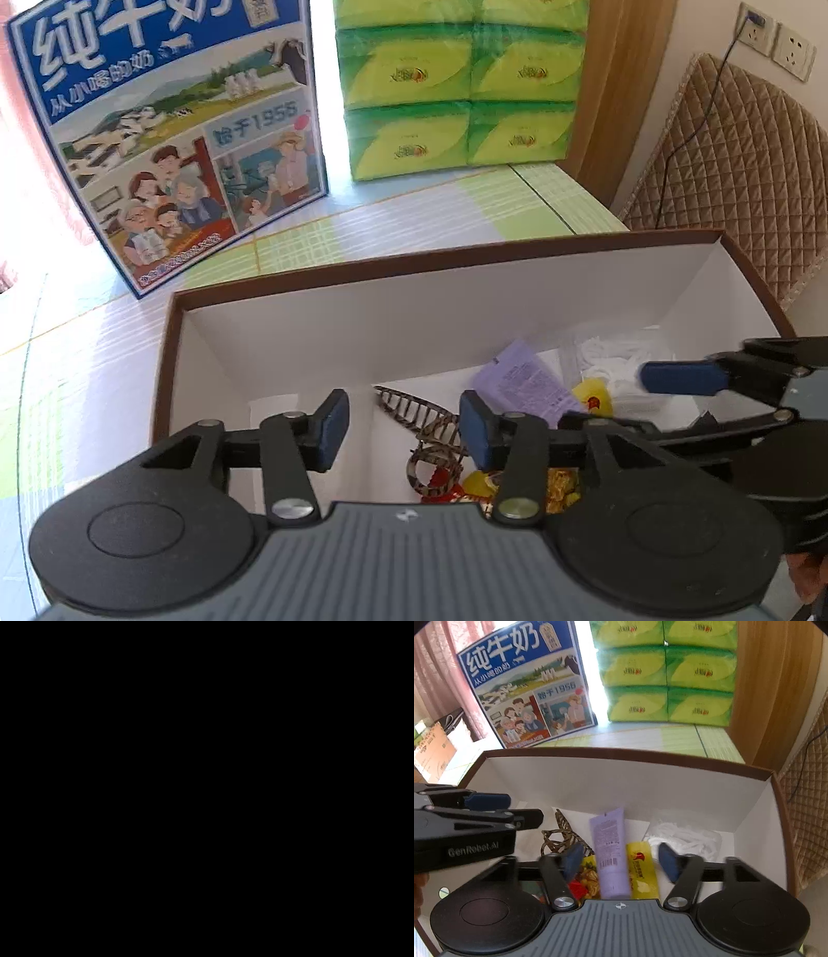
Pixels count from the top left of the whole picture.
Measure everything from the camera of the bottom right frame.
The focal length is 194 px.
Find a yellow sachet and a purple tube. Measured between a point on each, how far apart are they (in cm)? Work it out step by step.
Yellow sachet: at (641, 869), depth ≈ 19.1 cm
Purple tube: at (611, 853), depth ≈ 19.3 cm
Difference in the image plane ≈ 3.6 cm
Depth difference = 19.3 - 19.1 = 0.2 cm
Total distance = sqrt(difference in the image plane^2 + depth difference^2) = sqrt(3.6^2 + 0.2^2) = 3.6 cm
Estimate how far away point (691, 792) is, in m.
0.179
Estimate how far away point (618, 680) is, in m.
0.322
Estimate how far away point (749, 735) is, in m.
0.506
